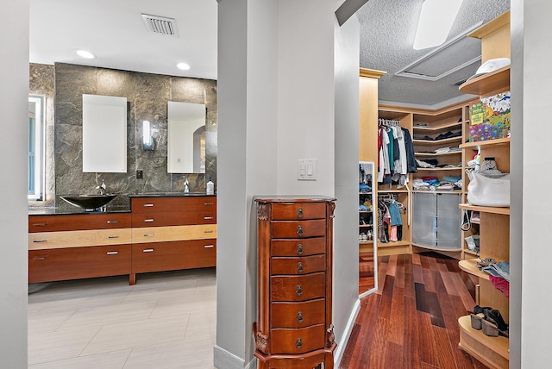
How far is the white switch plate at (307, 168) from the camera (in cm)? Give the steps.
Edge pixels: (307, 159), (307, 180)
Actual size ≈ 13.6 cm
Size in the image = 180 - 159 = 21 px
Focal length ≈ 260 px
Distance = focal length · actual size / size in the image = 260 · 13.6 / 21 = 168.4 cm
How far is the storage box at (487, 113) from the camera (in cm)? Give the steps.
Edge pixels: (490, 96), (490, 139)
Actual size ≈ 28.1 cm
Size in the image = 139 - 96 = 43 px
Distance = focal length · actual size / size in the image = 260 · 28.1 / 43 = 169.9 cm
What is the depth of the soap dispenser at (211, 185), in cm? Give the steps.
Edge pixels: (210, 177), (209, 194)
Actual size ≈ 24.4 cm
Size in the image = √((210 - 209)² + (194 - 177)²) = 17 px
Distance = focal length · actual size / size in the image = 260 · 24.4 / 17 = 373.2 cm
